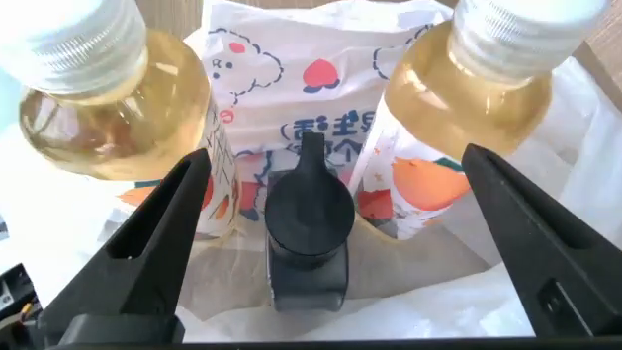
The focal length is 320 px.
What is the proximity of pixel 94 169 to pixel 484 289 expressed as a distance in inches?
8.76

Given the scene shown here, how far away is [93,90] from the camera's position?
0.100 metres

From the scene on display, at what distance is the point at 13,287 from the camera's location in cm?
69.6

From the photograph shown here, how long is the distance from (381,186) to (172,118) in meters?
0.117

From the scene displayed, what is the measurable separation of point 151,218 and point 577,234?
11.0 cm

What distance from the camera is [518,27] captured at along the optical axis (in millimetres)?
96

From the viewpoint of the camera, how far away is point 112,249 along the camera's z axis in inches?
3.06

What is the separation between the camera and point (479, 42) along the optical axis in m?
0.108

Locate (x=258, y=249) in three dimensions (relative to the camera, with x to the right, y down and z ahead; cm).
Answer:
(-3.9, 5.6, 24.1)

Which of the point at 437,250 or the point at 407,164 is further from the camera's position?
the point at 437,250

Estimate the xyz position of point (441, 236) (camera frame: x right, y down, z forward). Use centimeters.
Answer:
(10.0, 4.8, 24.7)

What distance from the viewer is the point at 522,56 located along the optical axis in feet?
0.341

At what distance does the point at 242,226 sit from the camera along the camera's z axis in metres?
0.245

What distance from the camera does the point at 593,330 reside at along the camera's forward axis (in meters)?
0.065

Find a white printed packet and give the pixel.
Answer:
(290, 96)

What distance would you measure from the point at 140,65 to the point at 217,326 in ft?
0.582

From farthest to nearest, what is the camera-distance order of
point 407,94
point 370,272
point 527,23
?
point 370,272, point 407,94, point 527,23

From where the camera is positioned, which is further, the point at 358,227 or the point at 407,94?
the point at 358,227
